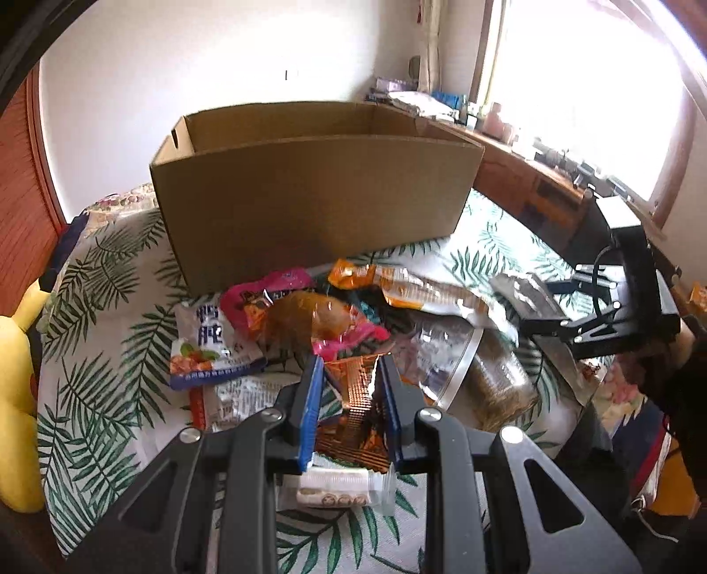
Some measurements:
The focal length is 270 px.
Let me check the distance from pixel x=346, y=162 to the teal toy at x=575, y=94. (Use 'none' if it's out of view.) none
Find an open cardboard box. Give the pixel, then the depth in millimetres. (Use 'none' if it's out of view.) x=309, y=190, 186 mm
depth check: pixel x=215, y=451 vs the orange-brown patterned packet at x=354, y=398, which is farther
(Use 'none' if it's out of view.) I'd go with the orange-brown patterned packet at x=354, y=398.
